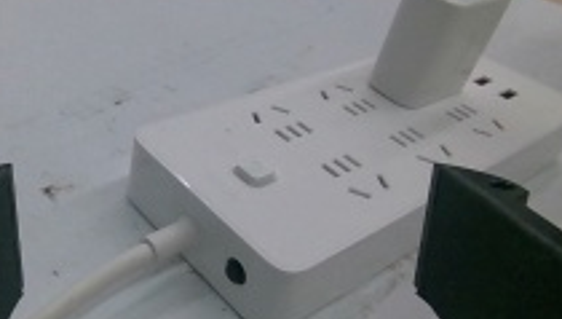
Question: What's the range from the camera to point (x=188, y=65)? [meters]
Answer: It's about 0.33 meters away.

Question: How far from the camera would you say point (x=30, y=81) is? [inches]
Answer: Point (x=30, y=81) sits about 11 inches away.

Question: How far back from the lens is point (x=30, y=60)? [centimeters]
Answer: I'd say 30 centimeters.

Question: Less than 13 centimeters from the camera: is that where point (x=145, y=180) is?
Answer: No

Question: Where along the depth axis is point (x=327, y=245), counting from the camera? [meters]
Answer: About 0.19 meters from the camera.

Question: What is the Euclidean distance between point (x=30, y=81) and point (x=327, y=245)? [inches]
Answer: I get 7 inches.

